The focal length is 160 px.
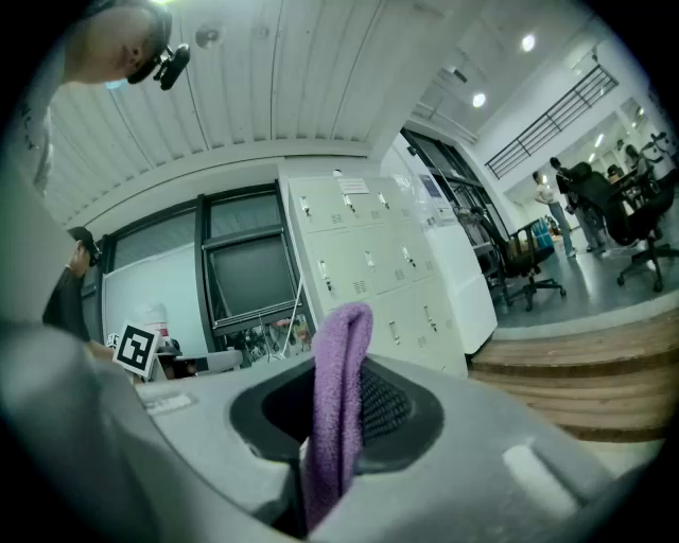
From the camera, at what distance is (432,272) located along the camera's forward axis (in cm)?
111.1

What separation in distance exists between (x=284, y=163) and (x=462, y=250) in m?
2.06

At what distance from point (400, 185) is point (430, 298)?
3.388ft

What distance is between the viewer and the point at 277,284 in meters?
1.57

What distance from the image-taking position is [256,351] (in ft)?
4.29

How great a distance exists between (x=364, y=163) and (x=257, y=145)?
1402mm

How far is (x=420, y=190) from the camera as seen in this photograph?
1446 mm

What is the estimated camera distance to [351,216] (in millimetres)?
1048

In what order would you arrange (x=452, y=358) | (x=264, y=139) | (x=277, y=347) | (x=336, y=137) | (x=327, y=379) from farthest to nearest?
(x=336, y=137), (x=264, y=139), (x=277, y=347), (x=452, y=358), (x=327, y=379)

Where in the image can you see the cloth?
[336,392]

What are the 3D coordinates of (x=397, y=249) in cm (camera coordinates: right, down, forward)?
(38.9, -14.4, 107.4)

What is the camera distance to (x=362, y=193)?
1140 millimetres

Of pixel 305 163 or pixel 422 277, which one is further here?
pixel 305 163

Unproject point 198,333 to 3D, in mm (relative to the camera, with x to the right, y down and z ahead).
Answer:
(-1362, 604, 1179)

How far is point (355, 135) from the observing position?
1.82 m

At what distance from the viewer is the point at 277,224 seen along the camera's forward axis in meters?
1.66

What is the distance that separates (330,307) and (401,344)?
0.49m

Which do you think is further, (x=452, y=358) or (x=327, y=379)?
(x=452, y=358)
